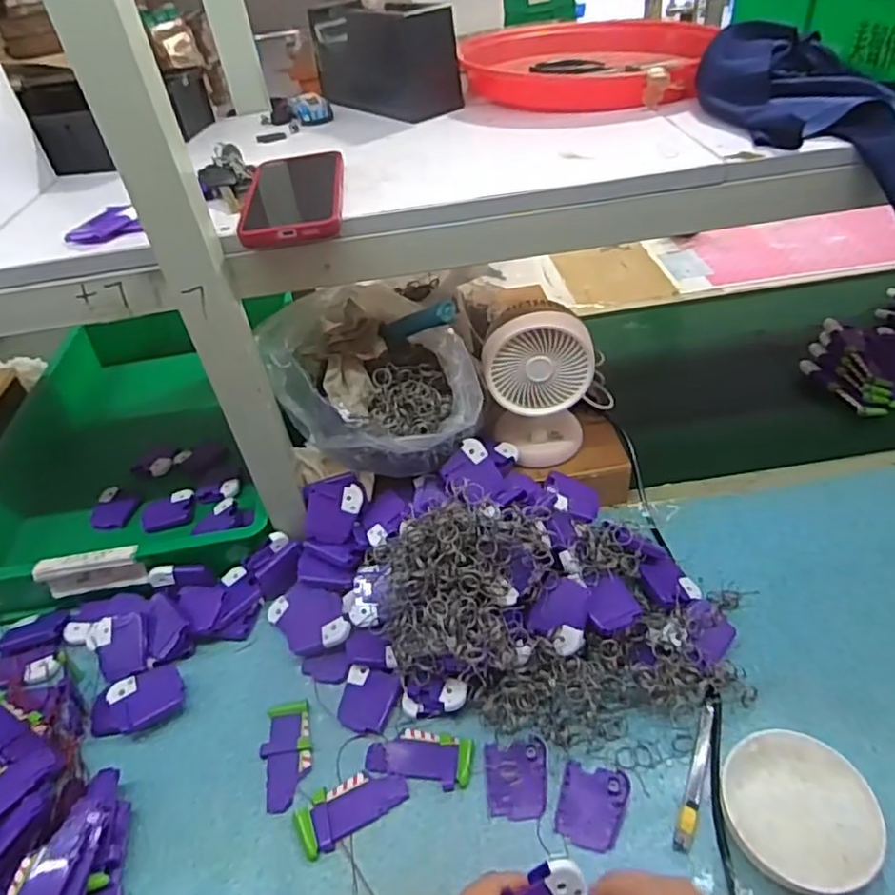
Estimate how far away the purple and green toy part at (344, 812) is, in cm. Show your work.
Edge pixels: (302, 849), (405, 779)
Real size ≈ 10.3 cm
Apparent size = √((405 - 302)² + (849 - 779)²) = 125 px
Focal length ≈ 640 px
Distance = focal length · real size / apparent size = 640 · 10.3 / 125 = 52.7 cm
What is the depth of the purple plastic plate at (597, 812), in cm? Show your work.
Edge pixels: (600, 768), (584, 850)
Real size ≈ 6.7 cm
Apparent size = √((600 - 584)² + (850 - 768)²) = 84 px
Distance = focal length · real size / apparent size = 640 · 6.7 / 84 = 51.0 cm
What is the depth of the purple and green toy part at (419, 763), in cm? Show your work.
Edge pixels: (367, 749), (471, 774)
Real size ≈ 9.2 cm
Apparent size = √((471 - 367)² + (774 - 749)²) = 107 px
Distance = focal length · real size / apparent size = 640 · 9.2 / 107 = 55.0 cm
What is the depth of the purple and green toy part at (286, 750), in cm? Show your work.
Edge pixels: (279, 705), (287, 810)
Real size ≈ 9.3 cm
Apparent size = √((287 - 279)² + (810 - 705)²) = 105 px
Distance = focal length · real size / apparent size = 640 · 9.3 / 105 = 56.7 cm
